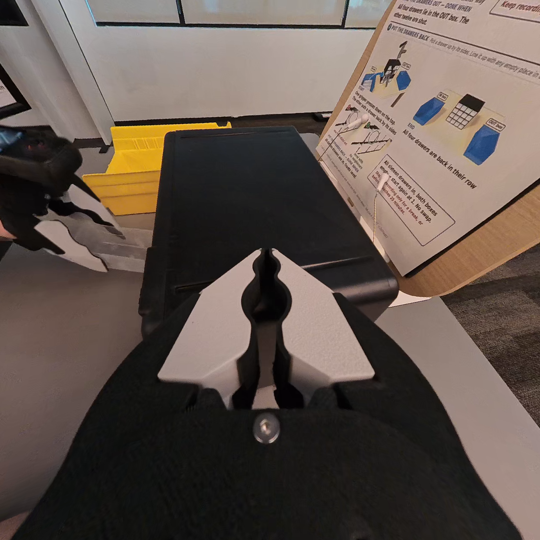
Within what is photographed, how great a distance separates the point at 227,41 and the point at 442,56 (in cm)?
278.2

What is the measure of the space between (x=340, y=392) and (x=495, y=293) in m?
1.728

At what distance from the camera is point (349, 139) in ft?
1.093

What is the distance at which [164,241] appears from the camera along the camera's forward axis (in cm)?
16.2

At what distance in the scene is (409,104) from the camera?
0.252 metres

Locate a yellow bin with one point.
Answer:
(131, 169)

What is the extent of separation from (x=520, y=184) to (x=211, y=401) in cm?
24.8

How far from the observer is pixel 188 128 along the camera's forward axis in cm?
54.7

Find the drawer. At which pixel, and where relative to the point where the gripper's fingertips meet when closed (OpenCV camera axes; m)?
(128,245), offset (-0.215, -0.024, 0.195)

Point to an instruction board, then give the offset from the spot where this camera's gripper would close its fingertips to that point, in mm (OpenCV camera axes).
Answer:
(438, 131), offset (167, -123, 70)

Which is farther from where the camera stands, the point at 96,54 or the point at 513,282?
the point at 96,54

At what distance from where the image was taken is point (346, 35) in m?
2.287

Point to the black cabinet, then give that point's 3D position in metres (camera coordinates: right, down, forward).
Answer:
(251,210), at (-0.015, -0.048, 0.184)

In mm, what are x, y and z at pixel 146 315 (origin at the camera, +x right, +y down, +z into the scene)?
(-69, 26, 127)

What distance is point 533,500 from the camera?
24.2 centimetres

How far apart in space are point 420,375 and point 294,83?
3.207m

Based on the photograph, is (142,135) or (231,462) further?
(142,135)

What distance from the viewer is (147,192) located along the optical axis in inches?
18.11

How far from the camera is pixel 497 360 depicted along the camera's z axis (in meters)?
1.038

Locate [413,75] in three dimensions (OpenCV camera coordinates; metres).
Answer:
(0.158, -0.215, 0.251)

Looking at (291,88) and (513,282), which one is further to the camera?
(291,88)
